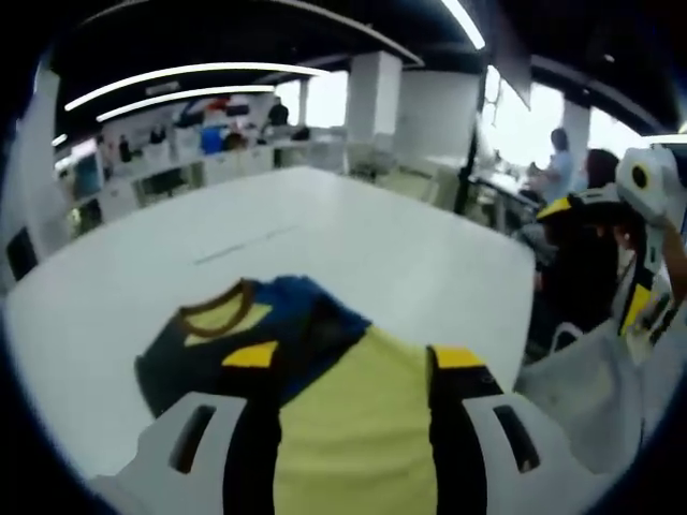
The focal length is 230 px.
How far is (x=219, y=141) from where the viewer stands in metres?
1.88

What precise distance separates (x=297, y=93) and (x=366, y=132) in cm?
247.2

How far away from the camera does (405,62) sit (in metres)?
3.58

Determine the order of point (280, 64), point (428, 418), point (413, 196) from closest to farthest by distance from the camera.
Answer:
point (428, 418) → point (413, 196) → point (280, 64)

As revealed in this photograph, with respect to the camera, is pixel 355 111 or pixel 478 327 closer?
pixel 478 327

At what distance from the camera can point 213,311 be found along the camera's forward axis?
0.30m

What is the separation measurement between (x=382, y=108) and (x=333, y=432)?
4.64 meters

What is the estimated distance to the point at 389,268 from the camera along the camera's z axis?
1.459 feet

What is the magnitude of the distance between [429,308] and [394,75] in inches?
189.53

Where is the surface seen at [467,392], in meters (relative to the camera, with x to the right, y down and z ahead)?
(0.040, 0.048, 0.060)

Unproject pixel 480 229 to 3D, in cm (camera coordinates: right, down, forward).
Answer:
(41.8, -7.2, 65.8)

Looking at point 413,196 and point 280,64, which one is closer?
point 413,196

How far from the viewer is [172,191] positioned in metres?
2.28

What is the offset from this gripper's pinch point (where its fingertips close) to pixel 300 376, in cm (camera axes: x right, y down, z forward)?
(-5.8, 9.6, 11.1)

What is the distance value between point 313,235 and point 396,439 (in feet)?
1.49

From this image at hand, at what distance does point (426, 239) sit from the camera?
56.2 centimetres

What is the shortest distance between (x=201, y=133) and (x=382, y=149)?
2749 mm

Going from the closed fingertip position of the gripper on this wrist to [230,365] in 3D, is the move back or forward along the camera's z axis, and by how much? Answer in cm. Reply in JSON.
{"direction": "back", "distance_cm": 4.0}

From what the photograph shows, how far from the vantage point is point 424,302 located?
37.0 centimetres

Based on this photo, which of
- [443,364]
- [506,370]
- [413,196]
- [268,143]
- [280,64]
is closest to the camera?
[443,364]

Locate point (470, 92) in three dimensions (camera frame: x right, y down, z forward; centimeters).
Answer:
(236.7, -315.0, 327.5)

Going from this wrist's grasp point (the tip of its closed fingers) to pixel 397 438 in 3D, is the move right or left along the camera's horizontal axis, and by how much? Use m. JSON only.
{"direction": "right", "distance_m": 0.051}

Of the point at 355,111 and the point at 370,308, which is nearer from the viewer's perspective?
the point at 370,308

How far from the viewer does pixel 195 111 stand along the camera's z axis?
11.944 ft

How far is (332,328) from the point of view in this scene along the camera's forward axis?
0.965ft

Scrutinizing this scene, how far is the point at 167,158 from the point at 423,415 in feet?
8.20

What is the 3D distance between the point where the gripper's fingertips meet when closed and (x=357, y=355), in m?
0.17
